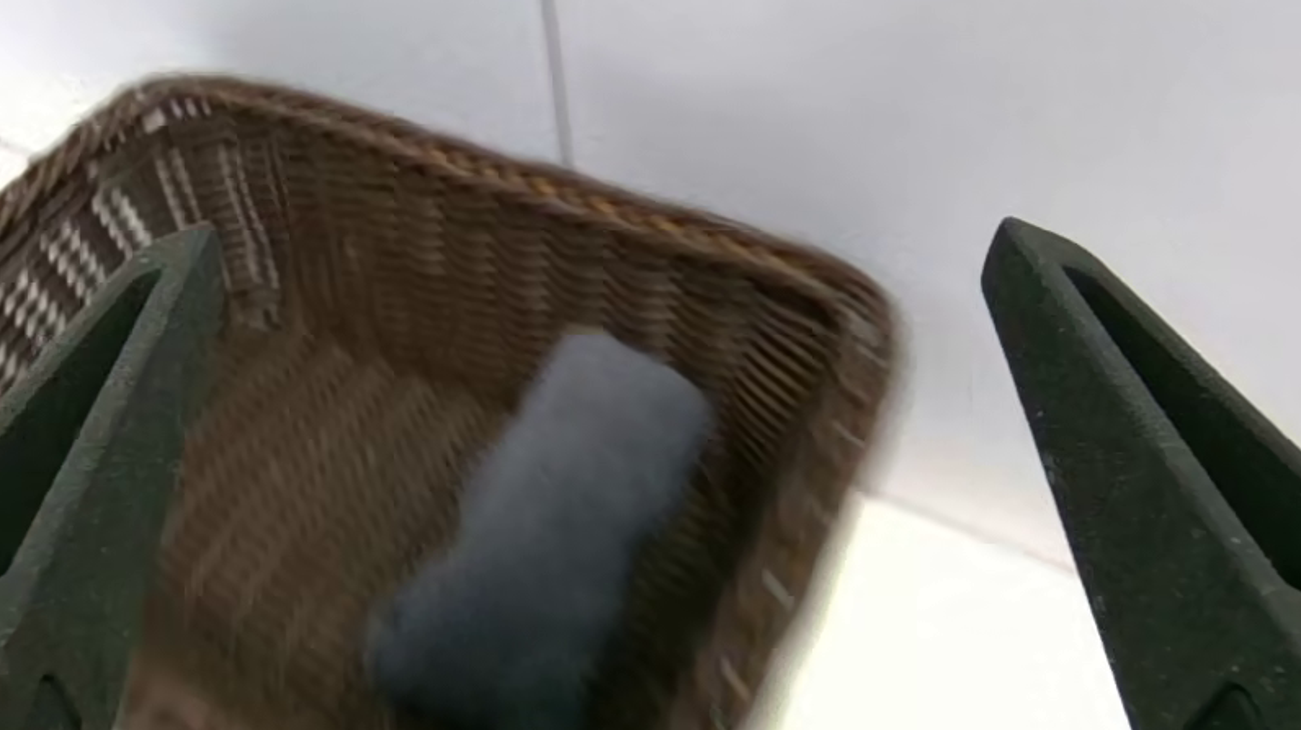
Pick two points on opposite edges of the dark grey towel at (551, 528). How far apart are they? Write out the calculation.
True size: about 12.1 cm
Edges: (456, 727), (637, 352)
Size in the image = sqrt((637 - 456)^2 + (727 - 352)^2) = 416 px
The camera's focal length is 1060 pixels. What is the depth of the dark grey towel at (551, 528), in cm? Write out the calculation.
Depth = focal length * true size / size in the image = 1060 * 12.1 / 416 = 30.8 cm
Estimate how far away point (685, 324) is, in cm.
33.7
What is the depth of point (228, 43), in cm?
41.6
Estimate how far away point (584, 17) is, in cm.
30.7
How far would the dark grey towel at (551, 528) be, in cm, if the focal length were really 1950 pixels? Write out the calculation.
Depth = focal length * true size / size in the image = 1950 * 12.1 / 416 = 56.7 cm
